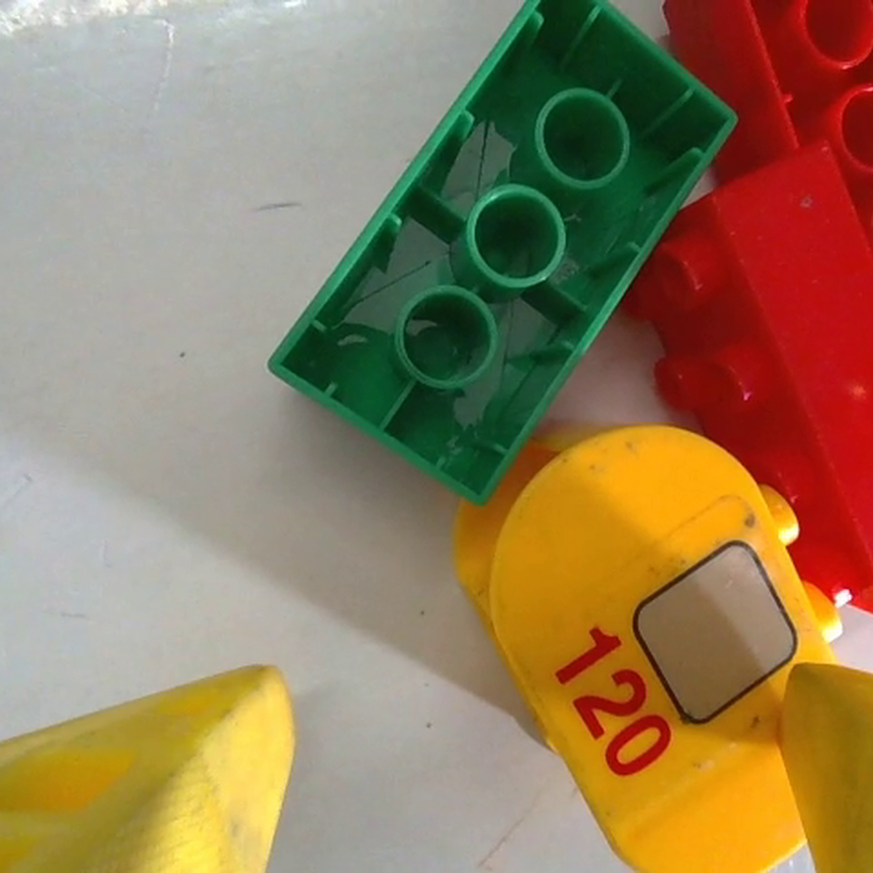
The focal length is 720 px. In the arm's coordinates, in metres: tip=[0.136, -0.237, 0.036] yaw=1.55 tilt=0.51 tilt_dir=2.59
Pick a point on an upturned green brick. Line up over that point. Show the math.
Upturned green brick: at (506, 237)
Where the gripper would land: (536, 701)
Gap right in the picture ~ 0.000 m
Gap up in the picture ~ 0.064 m
Picture right, in the arm's axes = (cos(yaw), sin(yaw)) = (cos(1.55), sin(1.55)) = (0.021, 1.000)
Picture up, in the arm's axes = (-sin(yaw), cos(yaw)) = (-1.000, 0.021)
Move = gap right * picture right + gap up * picture up = 0.000 * (0.021, 1.000) + 0.064 * (-1.000, 0.021) = (-0.064, 0.001) m
New position = tip + move = (0.136, -0.237) + (-0.064, 0.001) = (0.072, -0.236) m
Length of the move = sqrt((-0.064)**2 + 0.001**2) = 0.064 m
Already lined up (within 0.02 m)? 0.064 >= 0.02, so no
